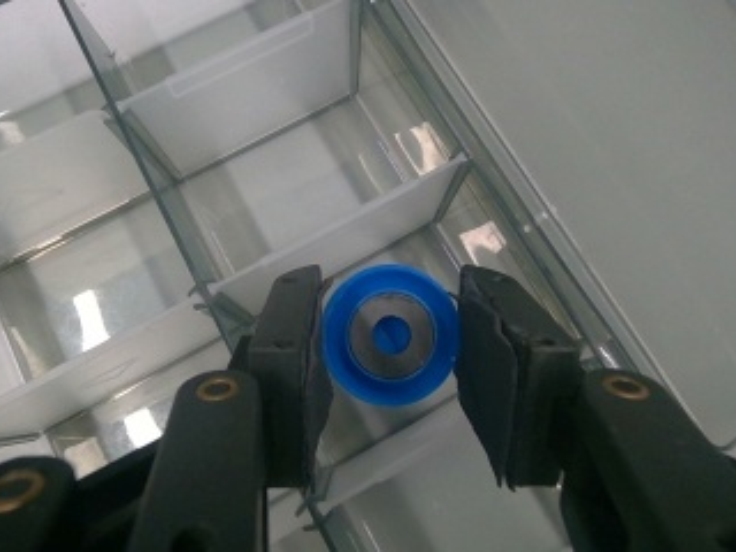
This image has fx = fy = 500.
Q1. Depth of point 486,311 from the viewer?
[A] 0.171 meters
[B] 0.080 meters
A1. B

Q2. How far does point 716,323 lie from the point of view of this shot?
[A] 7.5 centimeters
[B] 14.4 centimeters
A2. B

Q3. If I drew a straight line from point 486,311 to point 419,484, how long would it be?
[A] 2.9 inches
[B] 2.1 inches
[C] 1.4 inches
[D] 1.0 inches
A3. A

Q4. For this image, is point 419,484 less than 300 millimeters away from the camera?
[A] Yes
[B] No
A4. A

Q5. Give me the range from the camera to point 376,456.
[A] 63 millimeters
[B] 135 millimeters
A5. B

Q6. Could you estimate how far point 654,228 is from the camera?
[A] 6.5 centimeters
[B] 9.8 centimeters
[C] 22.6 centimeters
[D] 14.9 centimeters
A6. D

